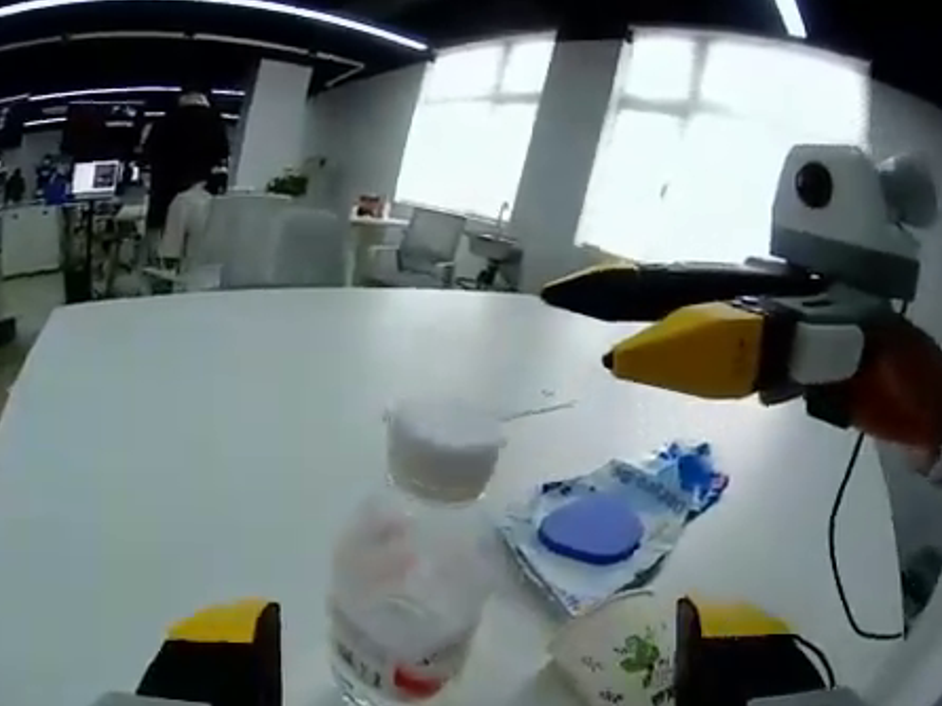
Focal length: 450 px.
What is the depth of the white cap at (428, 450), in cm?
12.3
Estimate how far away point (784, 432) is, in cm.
79.7
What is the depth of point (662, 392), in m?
0.806
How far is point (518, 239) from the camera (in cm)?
321.3
